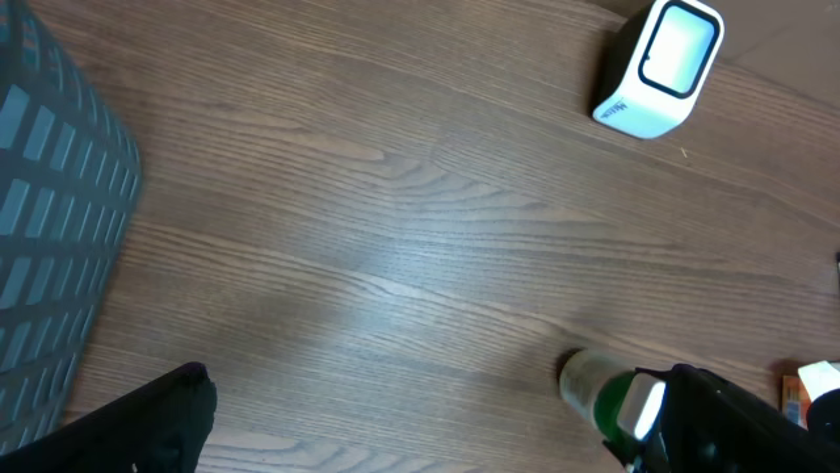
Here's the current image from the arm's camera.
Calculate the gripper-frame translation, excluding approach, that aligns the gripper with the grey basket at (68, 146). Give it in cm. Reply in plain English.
Getting the TCP in line with the grey basket at (68, 146) takes 18.9 cm left and 1.7 cm up.
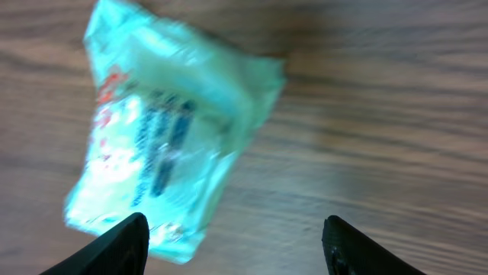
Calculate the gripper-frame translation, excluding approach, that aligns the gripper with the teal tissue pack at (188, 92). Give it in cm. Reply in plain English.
Getting the TCP in line with the teal tissue pack at (188, 92) takes 2.1 cm left and 4.7 cm up.
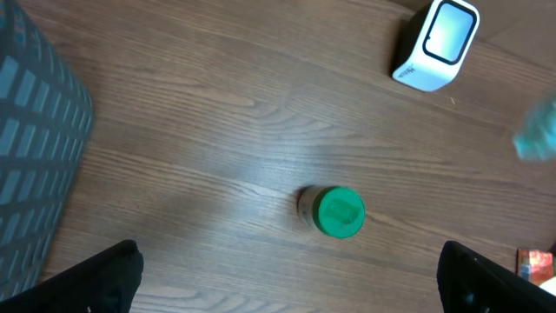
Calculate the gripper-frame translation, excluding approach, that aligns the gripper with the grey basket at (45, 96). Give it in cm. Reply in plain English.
Getting the TCP in line with the grey basket at (45, 96) takes 18.9 cm left and 1.7 cm up.
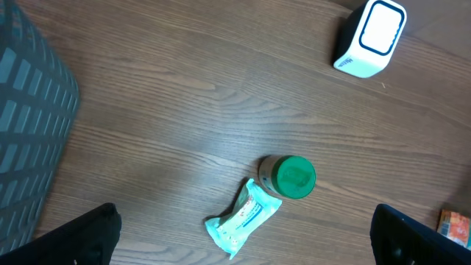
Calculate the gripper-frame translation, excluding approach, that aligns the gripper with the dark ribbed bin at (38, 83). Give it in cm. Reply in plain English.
Getting the TCP in line with the dark ribbed bin at (38, 83) takes 20.1 cm left and 1.2 cm up.
